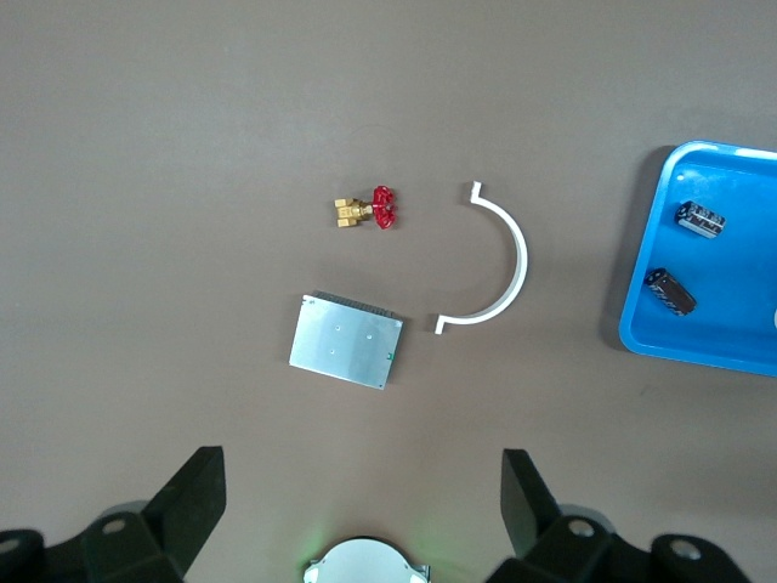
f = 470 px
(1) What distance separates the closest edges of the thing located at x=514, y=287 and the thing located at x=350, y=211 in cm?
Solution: 8.7
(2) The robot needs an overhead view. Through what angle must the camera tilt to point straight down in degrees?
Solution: 13
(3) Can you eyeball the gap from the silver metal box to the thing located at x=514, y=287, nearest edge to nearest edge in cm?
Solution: 4.3
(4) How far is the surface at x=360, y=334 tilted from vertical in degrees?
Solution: 89
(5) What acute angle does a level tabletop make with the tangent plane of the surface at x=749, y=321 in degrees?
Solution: 1
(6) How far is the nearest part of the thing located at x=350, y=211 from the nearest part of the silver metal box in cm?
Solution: 8.6
